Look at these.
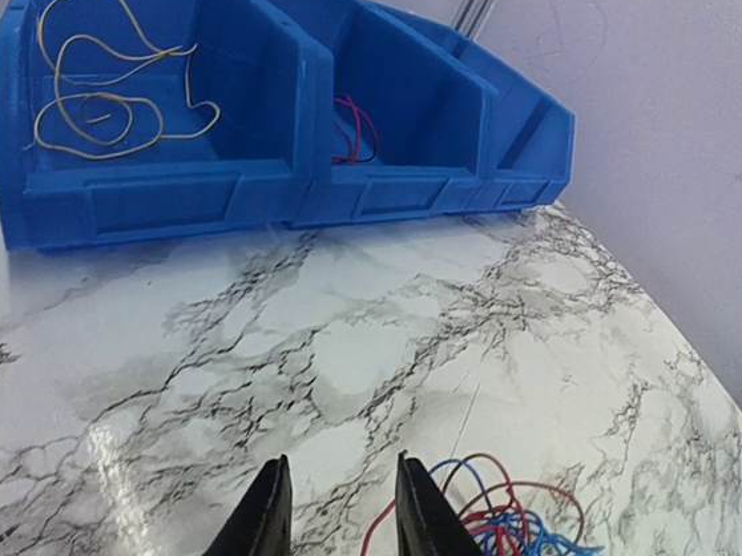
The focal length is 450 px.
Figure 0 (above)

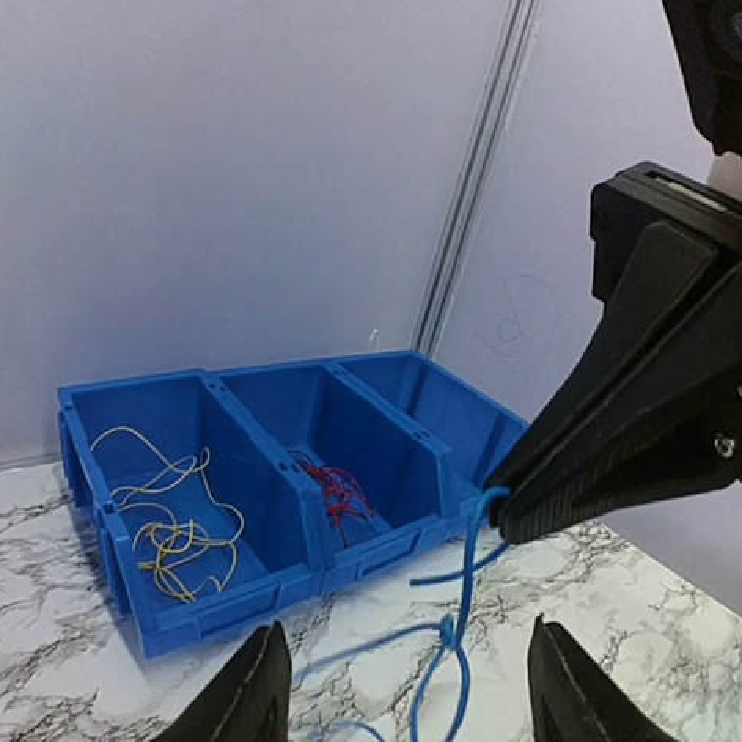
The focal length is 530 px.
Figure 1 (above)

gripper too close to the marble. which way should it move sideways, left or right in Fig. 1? Right
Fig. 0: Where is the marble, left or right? Left
